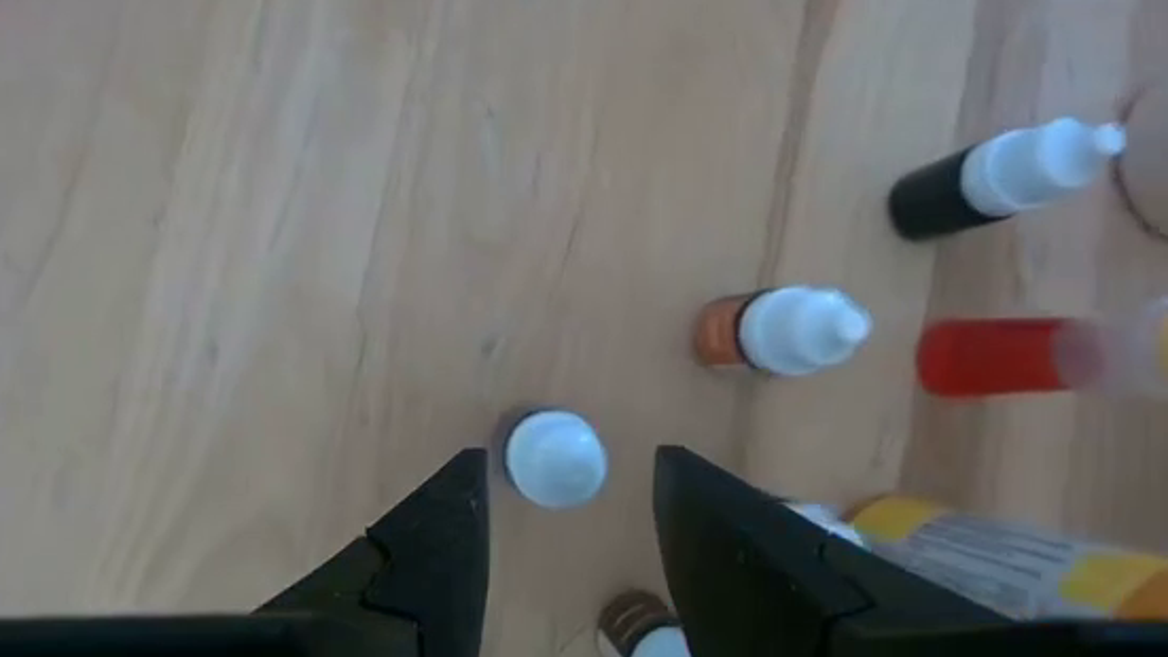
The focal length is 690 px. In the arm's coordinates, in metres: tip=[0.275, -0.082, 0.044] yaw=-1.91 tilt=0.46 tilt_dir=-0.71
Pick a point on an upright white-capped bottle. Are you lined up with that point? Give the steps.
Upright white-capped bottle: pixel (556, 460)
Going straight down, the gripper lands at: (526, 455)
Gap right in the image: about 0.007 m
Gap up in the image: about -0.001 m
Image right, in the arm's axes = (cos(yaw), sin(yaw)) = (cos(-1.91), sin(-1.91)) = (-0.333, -0.943)
Image up, in the arm's axes = (-sin(yaw), cos(yaw)) = (0.943, -0.333)
Move = gap right * image right + gap up * image up = 0.007 * (-0.333, -0.943) + (-0.001) * (0.943, -0.333) = (-0.003, -0.006) m
Goal = tip + move = (0.275, -0.082) + (-0.003, -0.006) = (0.272, -0.088) m
Length of the move = sqrt((-0.003)^2 + (-0.006)^2) = 0.007 m
Lined up (within 0.02 m)? 0.007 < 0.02, so yes
